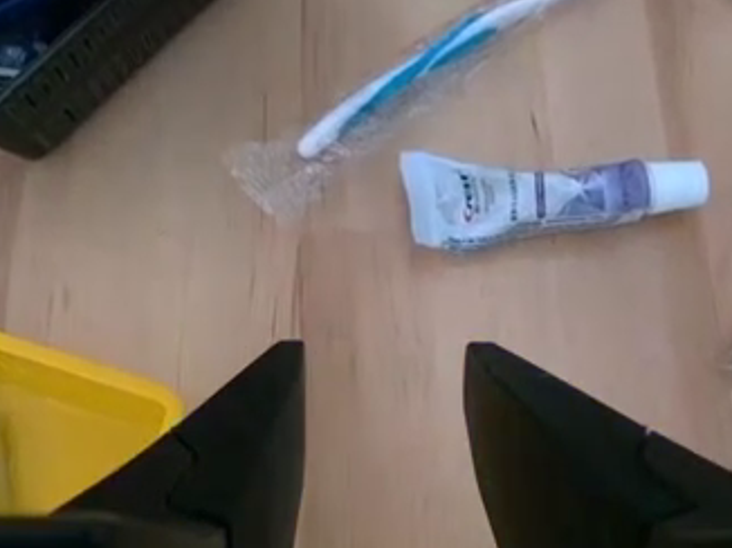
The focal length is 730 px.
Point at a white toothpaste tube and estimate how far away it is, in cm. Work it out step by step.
Pixel: (483, 205)
Opposite edges: (410, 201), (682, 209)
Span in the image = √((682 − 410)² + (209 − 201)²) = 272 px
True span ≈ 8.9 cm
Depth = focal length × true span ÷ span in the image = 730 × 8.9 ÷ 272 = 23.9 cm
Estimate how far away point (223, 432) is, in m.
0.076
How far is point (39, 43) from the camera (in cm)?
28.9
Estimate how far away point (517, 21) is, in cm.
27.9
